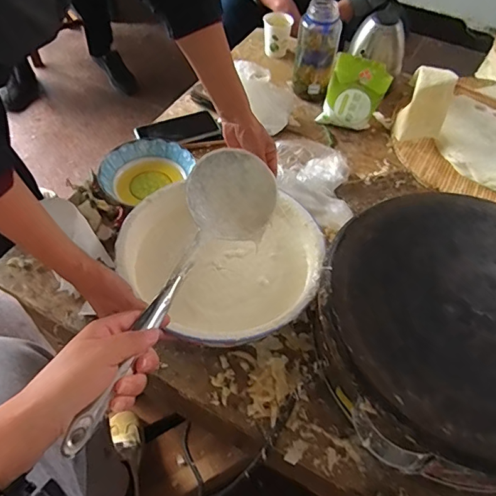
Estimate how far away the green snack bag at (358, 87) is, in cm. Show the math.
Opposite edges: (367, 59), (345, 128)
Physical span ≈ 14.9 cm
Span in pixels = sqrt((367 - 345)^2 + (128 - 59)^2) = 72 px
Focal length ≈ 450 px
Depth = focal length * physical span / span in pixels = 450 * 14.9 / 72 = 93.1 cm
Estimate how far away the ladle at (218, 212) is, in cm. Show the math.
Opposite edges: (228, 148), (73, 456)
Physical span ≈ 35.4 cm
Span in pixels = sqrt((228 - 73)^2 + (456 - 148)^2) = 345 px
Depth = focal length * physical span / span in pixels = 450 * 35.4 / 345 = 46.2 cm
